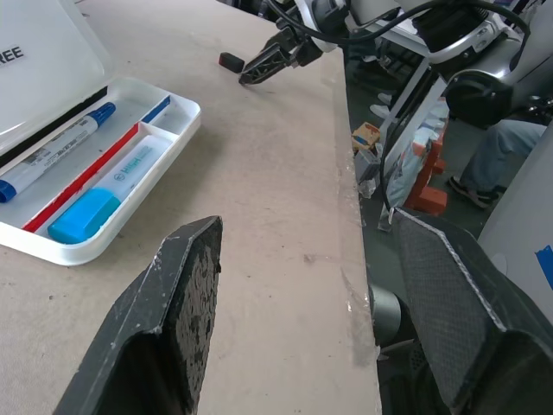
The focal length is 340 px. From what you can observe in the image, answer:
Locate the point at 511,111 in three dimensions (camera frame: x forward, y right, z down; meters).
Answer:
(0.322, 0.222, -0.093)

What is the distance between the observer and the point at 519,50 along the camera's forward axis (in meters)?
0.303

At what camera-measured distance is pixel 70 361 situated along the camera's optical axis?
0.155m

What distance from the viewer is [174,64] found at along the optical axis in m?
0.387

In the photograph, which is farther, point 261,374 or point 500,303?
point 261,374

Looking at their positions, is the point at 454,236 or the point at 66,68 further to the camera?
the point at 66,68

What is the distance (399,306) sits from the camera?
35.6 cm

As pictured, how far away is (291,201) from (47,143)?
0.184 metres

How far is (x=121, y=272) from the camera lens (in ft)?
0.640

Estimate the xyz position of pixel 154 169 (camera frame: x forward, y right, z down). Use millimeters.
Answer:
(234, -86, -27)

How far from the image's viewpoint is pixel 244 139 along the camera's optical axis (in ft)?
1.081

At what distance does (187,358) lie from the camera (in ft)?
0.221

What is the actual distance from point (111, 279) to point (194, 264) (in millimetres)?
144

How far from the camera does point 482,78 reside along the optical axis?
31.7 cm

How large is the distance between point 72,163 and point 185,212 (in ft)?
0.286

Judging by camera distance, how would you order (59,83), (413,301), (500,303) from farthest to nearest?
1. (59,83)
2. (413,301)
3. (500,303)

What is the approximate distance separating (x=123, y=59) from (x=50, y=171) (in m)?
0.184

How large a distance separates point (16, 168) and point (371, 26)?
33.3cm

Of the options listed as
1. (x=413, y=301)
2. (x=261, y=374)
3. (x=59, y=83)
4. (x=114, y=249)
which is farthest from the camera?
(x=59, y=83)

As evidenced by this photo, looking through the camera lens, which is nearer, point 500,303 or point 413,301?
point 500,303

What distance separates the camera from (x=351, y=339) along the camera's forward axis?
210mm

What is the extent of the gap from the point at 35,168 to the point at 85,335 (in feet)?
0.395

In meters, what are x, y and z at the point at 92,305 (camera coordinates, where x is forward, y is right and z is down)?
(0.176, -0.098, 0.051)
